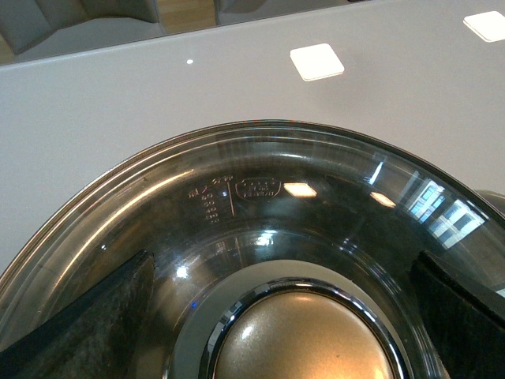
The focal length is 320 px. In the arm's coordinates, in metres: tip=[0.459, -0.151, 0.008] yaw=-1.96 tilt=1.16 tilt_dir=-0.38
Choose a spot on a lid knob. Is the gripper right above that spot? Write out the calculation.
Lid knob: at (304, 340)
Spot straight below the gripper: (259, 358)
Error right in the image ~ 0.003 m
Error up in the image ~ -0.028 m (as if seen from straight overhead; perspective puts the point's pixel above the landing spot)
Image right, in the arm's axes = (cos(yaw), sin(yaw)) = (cos(-1.96), sin(-1.96)) = (-0.379, -0.925)
Image up, in the arm's axes = (-sin(yaw), cos(yaw)) = (0.925, -0.379)
Move = error right * image right + error up * image up = 0.003 * (-0.379, -0.925) + (-0.028) * (0.925, -0.379) = (-0.027, 0.008) m
Goal = tip + move = (0.459, -0.151) + (-0.027, 0.008) = (0.432, -0.143) m
Length of the move = sqrt((-0.027)**2 + 0.008**2) = 0.028 m
Lined up (within 0.02 m)? 0.028 >= 0.02, so no
